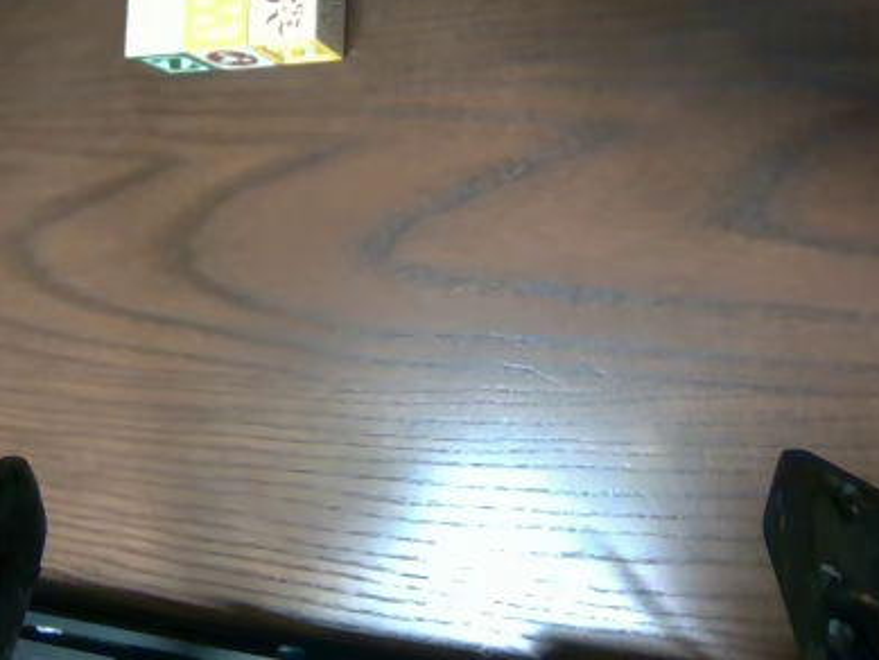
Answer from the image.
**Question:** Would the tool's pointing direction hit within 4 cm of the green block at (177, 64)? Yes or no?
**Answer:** no

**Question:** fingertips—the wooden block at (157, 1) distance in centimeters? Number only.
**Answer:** 26.9

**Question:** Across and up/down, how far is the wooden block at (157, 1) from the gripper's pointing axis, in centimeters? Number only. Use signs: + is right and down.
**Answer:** [-9.8, -3.9]

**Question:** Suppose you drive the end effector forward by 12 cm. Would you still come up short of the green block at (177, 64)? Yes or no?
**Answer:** yes

